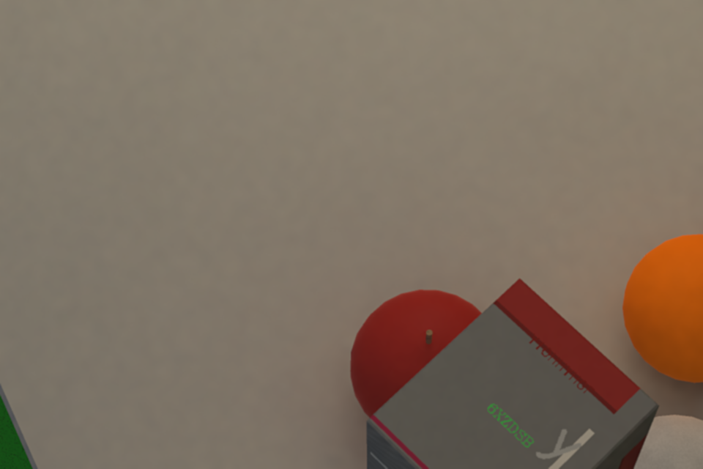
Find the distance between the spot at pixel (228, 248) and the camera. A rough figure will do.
888 millimetres

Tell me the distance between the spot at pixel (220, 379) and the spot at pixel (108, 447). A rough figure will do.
57 millimetres

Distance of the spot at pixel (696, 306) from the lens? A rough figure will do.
812 millimetres

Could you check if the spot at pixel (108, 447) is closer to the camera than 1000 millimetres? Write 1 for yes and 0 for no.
1

